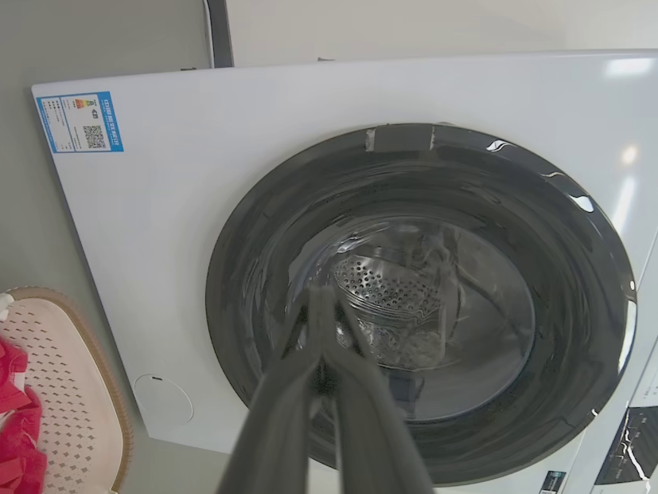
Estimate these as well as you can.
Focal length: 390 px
Relative to the camera, the spot at pixel x=442, y=370 sits at a depth of 50 centimetres.
Seen from the camera, the spot at pixel x=540, y=438 lies at a depth of 44 centimetres.
Between the spot at pixel x=289, y=234 and the spot at pixel x=348, y=80, the one that lies farther from the camera is the spot at pixel x=289, y=234.
As for the spot at pixel x=611, y=299 and the spot at pixel x=608, y=442, the farther away is the spot at pixel x=608, y=442.
The depth of the spot at pixel x=204, y=190 is 46 centimetres.
